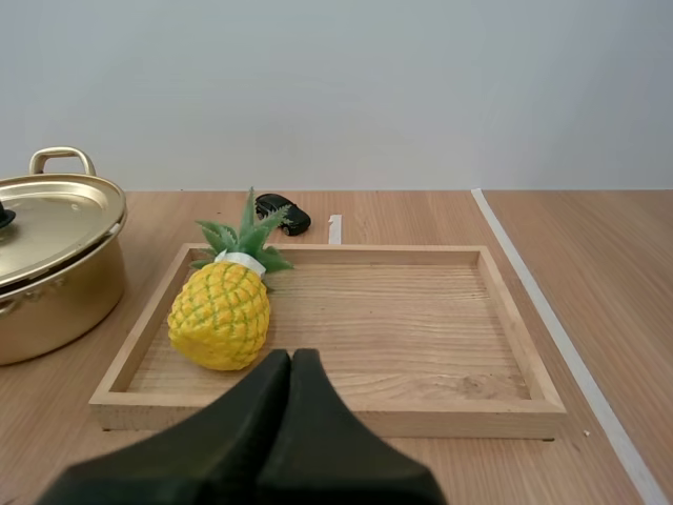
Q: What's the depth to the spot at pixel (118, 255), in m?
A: It's about 0.315 m away.
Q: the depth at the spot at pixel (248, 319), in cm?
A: 23.8 cm.
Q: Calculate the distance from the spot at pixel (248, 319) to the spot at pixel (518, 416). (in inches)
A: Best guess: 6.3 in.
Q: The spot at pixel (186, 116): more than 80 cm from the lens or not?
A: No
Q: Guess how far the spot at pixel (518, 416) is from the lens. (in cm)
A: About 21.9 cm.
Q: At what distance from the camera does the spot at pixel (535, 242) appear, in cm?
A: It's roughly 39.0 cm from the lens.
